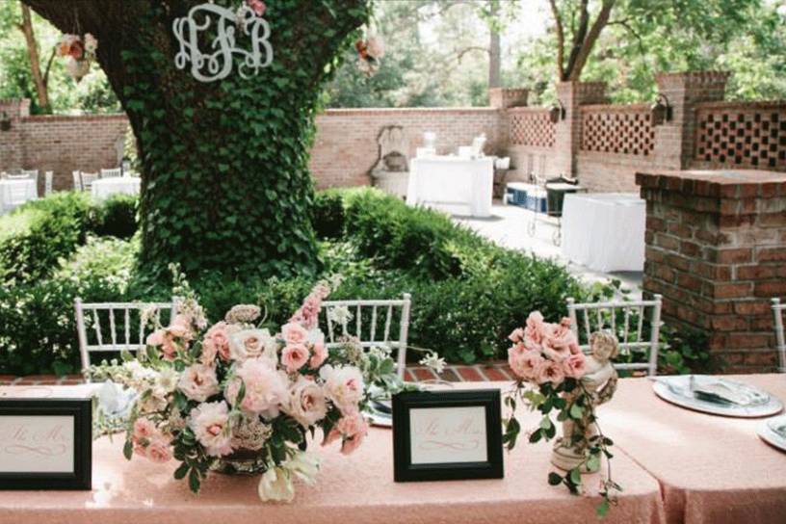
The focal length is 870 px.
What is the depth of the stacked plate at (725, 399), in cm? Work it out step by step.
Opposite edges: (652, 386), (783, 405)
Actual span ≈ 39.2 cm
Span in pixels = √((783 − 652)² + (405 − 386)²) = 132 px
Depth = focal length × actual span / span in pixels = 870 × 39.2 / 132 = 258.4 cm
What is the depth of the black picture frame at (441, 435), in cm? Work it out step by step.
Opposite edges: (392, 435), (502, 435)
Actual span ≈ 24.7 cm
Span in pixels = 502 − 392 = 110 px
Depth = focal length × actual span / span in pixels = 870 × 24.7 / 110 = 195.4 cm
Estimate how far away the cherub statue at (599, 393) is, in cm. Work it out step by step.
Opposite edges: (602, 330), (570, 470)
Actual span ≈ 32.3 cm
Span in pixels = √((602 − 570)² + (470 − 330)²) = 144 px
Depth = focal length × actual span / span in pixels = 870 × 32.3 / 144 = 195.1 cm
